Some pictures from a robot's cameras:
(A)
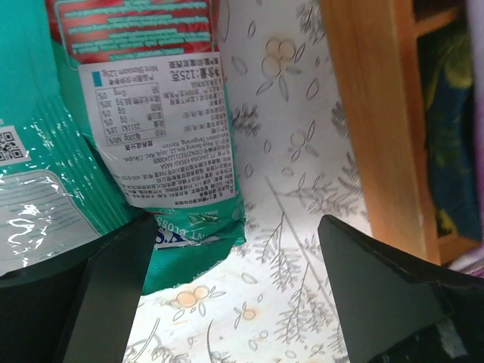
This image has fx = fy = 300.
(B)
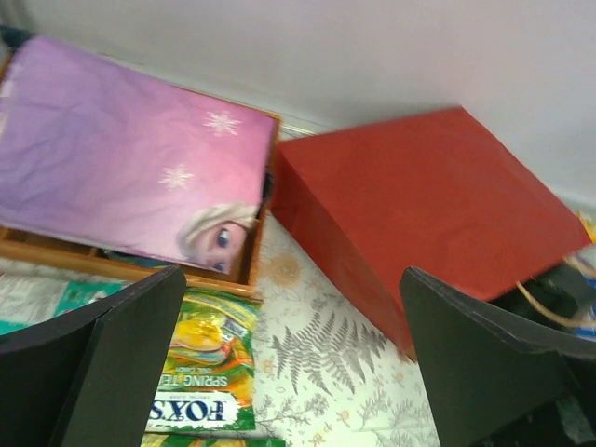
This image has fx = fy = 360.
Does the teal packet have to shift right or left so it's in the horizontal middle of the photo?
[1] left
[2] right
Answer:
2
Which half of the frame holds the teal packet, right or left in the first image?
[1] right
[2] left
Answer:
2
